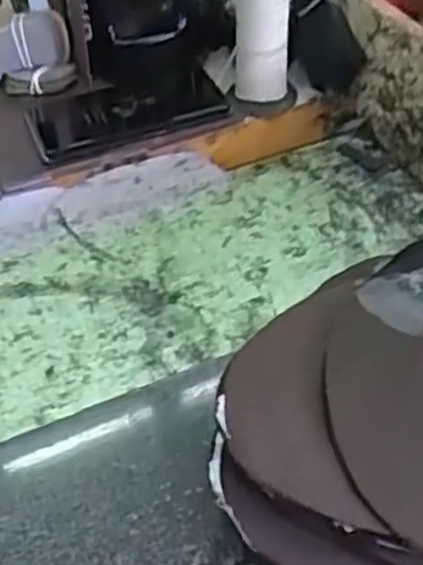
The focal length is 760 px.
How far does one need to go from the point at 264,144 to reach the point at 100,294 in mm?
221

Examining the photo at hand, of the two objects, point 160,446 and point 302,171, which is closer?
point 160,446

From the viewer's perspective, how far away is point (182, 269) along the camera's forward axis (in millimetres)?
572

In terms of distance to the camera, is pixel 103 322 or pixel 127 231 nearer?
pixel 103 322

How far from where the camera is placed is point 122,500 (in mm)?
391

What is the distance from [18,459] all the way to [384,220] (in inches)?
13.52

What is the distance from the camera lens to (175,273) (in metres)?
0.569

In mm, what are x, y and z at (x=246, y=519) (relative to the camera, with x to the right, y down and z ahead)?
(16, 106, 331)

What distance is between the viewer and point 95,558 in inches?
14.39

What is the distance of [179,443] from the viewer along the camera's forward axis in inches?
16.30

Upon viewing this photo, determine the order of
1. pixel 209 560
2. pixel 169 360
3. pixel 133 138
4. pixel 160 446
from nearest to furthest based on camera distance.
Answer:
pixel 209 560 < pixel 160 446 < pixel 169 360 < pixel 133 138

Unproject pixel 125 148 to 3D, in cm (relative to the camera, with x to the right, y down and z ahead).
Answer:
(-6.9, -10.3, 62.5)

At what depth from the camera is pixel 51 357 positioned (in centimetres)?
51.0

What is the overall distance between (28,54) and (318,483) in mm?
507

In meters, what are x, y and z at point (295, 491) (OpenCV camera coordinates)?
(0.035, 0.087, 0.312)

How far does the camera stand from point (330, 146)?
2.270 feet

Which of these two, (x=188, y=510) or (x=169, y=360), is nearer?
(x=188, y=510)

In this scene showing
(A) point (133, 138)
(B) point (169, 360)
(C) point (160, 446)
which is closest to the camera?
(C) point (160, 446)

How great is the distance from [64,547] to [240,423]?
11.7 cm

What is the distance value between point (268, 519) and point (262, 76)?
42.8 centimetres

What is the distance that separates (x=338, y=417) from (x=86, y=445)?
0.496 feet

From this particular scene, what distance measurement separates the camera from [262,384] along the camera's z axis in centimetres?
36.1

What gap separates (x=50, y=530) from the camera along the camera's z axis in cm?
38.0
